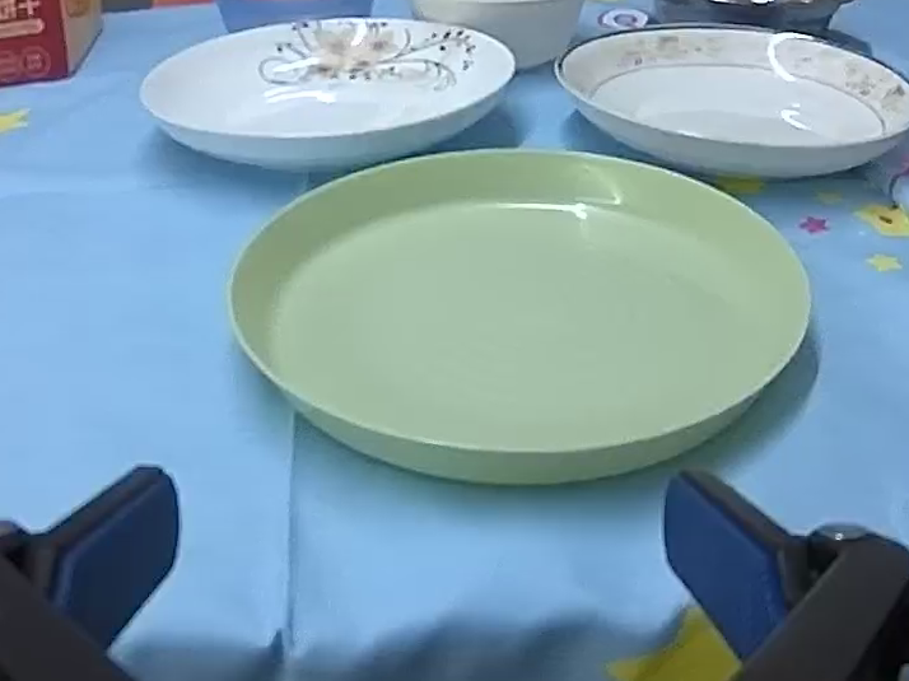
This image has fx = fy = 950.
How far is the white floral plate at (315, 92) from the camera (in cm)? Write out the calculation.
Actual span ≈ 16.9 cm
Edges: (153, 117), (515, 70)
Span in the image = √((515 − 153)² + (117 − 70)²) = 365 px
Distance = focal length × actual span / span in the image = 950 × 16.9 / 365 = 44.0 cm
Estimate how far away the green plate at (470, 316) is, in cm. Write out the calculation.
Actual span ≈ 17.1 cm
Edges: (232, 316), (809, 316)
Span in the image = 809 − 232 = 577 px
Distance = focal length × actual span / span in the image = 950 × 17.1 / 577 = 28.2 cm
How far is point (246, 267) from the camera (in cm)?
29.6
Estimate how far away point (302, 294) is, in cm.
30.9
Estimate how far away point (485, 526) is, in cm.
21.7
